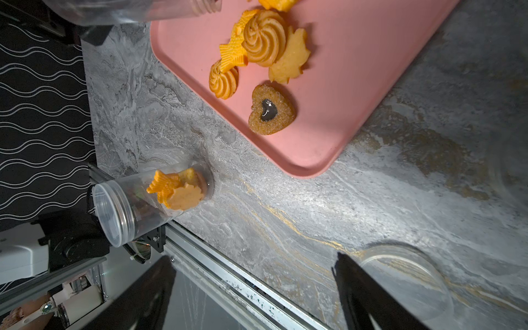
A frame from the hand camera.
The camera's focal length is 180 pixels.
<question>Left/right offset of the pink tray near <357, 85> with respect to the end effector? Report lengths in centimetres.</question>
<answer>8 centimetres right.</answer>
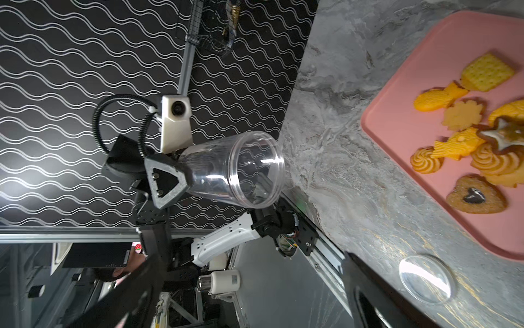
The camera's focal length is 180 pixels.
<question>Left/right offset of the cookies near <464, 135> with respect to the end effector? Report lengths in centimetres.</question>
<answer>30 centimetres right.</answer>
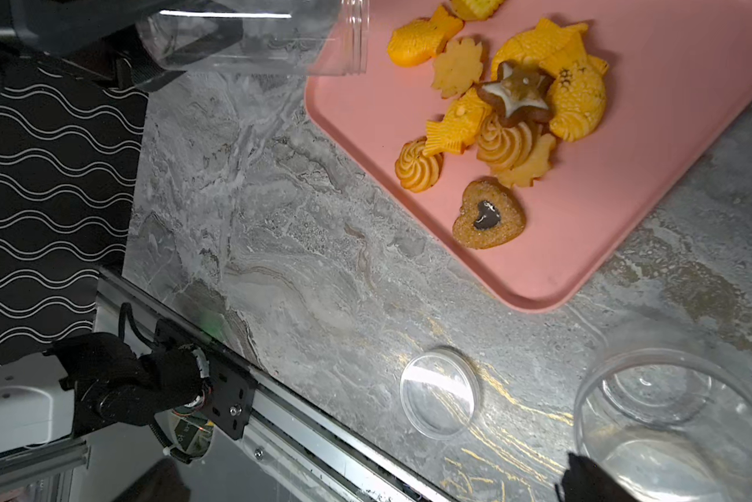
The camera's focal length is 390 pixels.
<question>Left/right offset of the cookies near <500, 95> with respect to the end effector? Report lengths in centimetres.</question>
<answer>8 centimetres right.</answer>
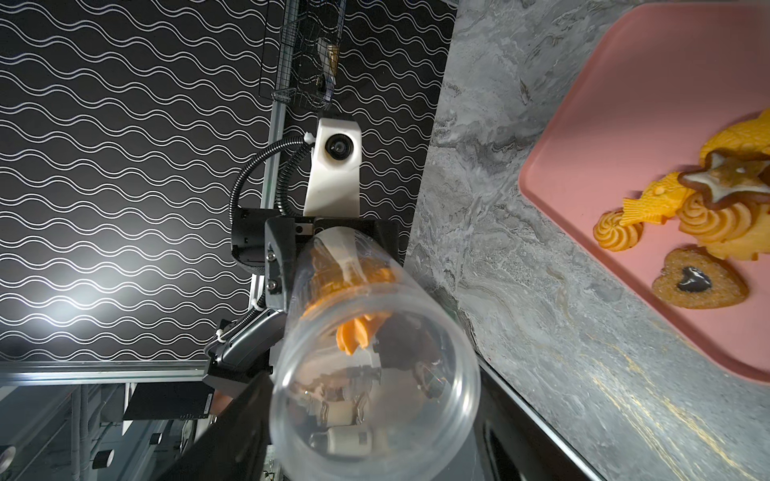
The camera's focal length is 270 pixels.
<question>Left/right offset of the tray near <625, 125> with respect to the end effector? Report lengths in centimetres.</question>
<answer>27 centimetres right.</answer>
